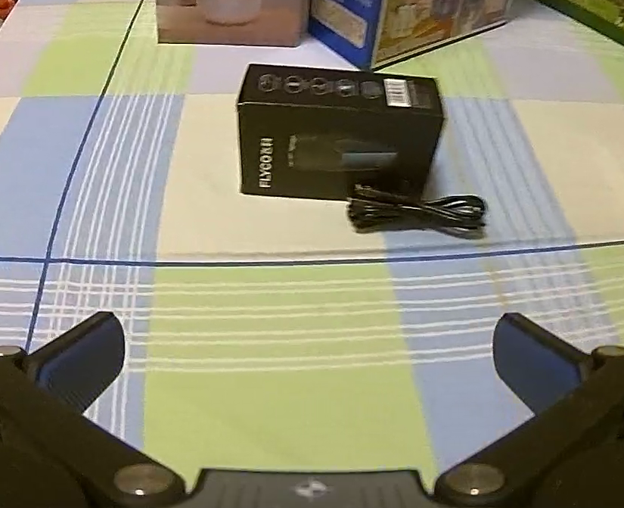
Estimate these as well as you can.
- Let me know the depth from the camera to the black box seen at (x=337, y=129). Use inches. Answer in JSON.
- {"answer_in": 13.3}
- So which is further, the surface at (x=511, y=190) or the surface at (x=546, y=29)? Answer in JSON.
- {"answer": "surface at (x=546, y=29)"}
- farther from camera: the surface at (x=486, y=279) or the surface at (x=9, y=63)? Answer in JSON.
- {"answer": "surface at (x=9, y=63)"}
